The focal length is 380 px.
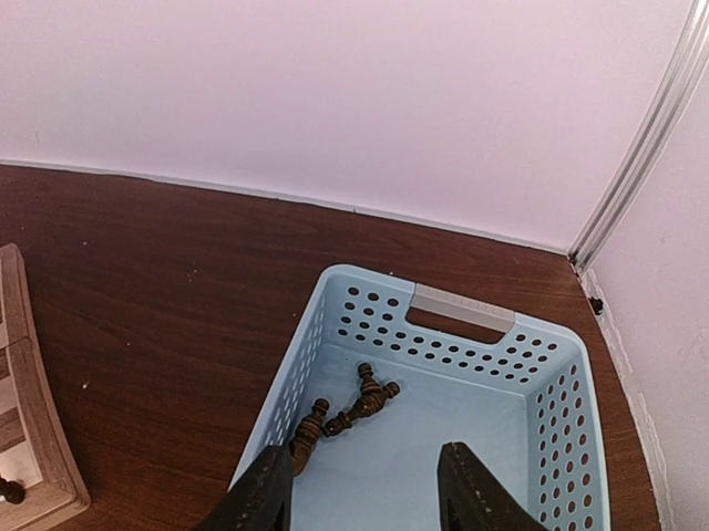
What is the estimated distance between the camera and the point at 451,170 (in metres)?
0.46

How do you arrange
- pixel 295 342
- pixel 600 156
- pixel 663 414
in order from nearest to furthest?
pixel 295 342, pixel 663 414, pixel 600 156

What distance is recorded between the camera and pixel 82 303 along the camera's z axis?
0.28 m

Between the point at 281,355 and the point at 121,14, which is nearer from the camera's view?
the point at 281,355

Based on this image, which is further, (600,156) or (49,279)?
(600,156)

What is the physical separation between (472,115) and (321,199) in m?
0.22

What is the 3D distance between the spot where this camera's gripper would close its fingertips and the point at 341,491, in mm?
165

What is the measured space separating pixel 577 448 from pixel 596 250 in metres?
0.39

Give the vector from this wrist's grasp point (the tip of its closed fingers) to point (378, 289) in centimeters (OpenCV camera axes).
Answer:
(1.1, -3.6, 17.1)

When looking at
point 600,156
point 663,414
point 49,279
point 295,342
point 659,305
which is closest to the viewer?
point 295,342

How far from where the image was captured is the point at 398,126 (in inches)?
16.72

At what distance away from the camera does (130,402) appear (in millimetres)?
235

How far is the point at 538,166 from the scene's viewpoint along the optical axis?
44.5 cm

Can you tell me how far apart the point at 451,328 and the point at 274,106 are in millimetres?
317

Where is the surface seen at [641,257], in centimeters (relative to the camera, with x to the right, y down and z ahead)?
(37.9, -0.7, 40.7)

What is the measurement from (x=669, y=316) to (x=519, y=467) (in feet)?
0.92

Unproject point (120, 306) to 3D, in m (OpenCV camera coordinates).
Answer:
(-0.218, 0.041, 0.293)

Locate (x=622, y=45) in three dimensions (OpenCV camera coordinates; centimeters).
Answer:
(31.6, -26.1, 32.4)

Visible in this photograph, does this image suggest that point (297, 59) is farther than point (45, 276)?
Yes

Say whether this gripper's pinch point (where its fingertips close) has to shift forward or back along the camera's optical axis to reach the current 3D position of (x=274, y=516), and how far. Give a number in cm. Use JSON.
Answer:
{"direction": "back", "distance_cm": 1.9}

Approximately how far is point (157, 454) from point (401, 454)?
17.6cm

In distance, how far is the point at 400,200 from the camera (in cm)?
49.2

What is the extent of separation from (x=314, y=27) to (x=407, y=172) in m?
0.21

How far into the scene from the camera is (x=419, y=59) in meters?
0.37

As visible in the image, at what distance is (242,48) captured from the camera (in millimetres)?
363

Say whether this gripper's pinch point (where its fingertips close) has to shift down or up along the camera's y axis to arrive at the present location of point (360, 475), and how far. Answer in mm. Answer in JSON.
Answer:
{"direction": "down", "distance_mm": 94}

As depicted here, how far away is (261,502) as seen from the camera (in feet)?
0.21
